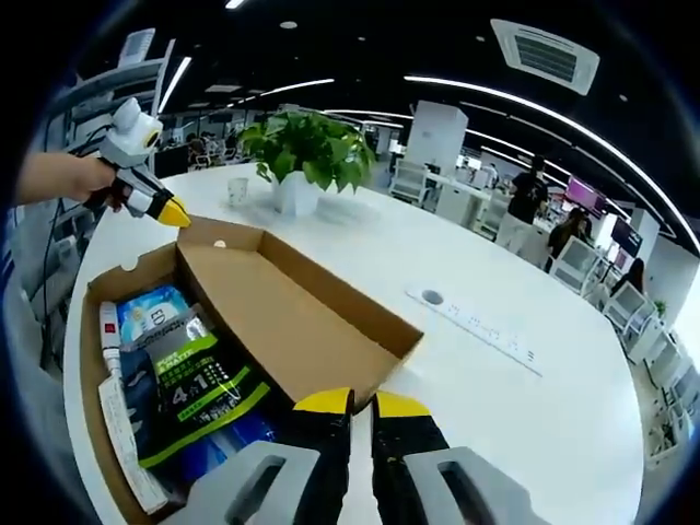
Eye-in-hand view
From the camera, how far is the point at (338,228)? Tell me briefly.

It's about 23.0 inches away.

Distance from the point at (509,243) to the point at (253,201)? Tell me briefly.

103.0 inches

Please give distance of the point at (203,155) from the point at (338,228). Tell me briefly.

About 192.7 inches apart.

